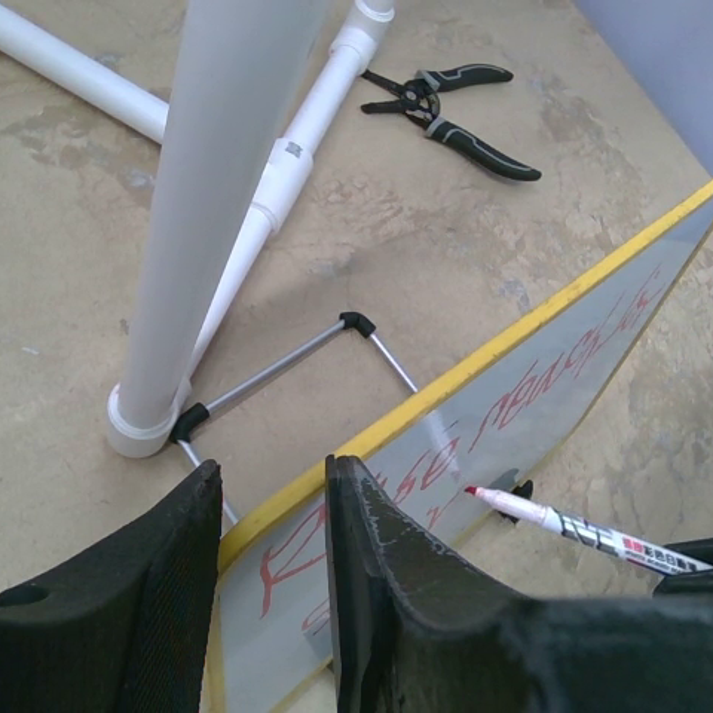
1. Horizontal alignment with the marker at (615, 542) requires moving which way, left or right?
right
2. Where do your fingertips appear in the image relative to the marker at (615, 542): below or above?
above
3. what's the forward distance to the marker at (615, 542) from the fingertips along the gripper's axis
0.035 m
